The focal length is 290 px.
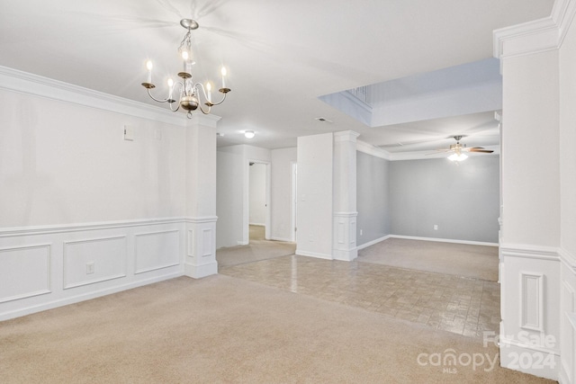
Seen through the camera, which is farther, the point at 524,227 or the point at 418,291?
the point at 418,291

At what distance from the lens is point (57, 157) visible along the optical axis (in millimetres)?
3180

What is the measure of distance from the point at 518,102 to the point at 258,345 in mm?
2695

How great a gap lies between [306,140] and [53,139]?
4051mm

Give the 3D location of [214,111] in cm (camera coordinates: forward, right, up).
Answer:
(422, -106, 118)

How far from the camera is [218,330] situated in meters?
2.64

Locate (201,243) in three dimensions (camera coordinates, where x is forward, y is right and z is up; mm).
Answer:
(4352, -1300, -768)

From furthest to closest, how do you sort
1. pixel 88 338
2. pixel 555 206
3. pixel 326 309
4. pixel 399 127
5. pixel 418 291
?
1. pixel 399 127
2. pixel 418 291
3. pixel 326 309
4. pixel 88 338
5. pixel 555 206

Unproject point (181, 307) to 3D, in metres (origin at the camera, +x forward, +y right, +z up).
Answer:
(3.19, -1.17, -1.26)

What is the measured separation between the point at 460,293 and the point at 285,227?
4594 millimetres

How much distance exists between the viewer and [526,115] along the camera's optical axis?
205 cm

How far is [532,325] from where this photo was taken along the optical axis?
6.64 feet

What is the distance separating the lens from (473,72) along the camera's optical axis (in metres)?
4.04

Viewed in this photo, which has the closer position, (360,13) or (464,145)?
(360,13)

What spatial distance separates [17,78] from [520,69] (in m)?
4.44

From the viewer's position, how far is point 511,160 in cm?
210

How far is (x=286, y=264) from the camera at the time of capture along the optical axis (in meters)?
5.17

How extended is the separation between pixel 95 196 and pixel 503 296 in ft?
13.7

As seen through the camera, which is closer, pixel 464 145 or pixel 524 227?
pixel 524 227

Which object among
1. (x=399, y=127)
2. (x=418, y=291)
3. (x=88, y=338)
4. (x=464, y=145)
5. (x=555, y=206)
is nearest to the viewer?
(x=555, y=206)

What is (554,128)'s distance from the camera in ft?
6.41

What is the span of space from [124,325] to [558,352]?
3452 millimetres

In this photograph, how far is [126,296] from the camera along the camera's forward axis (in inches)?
139
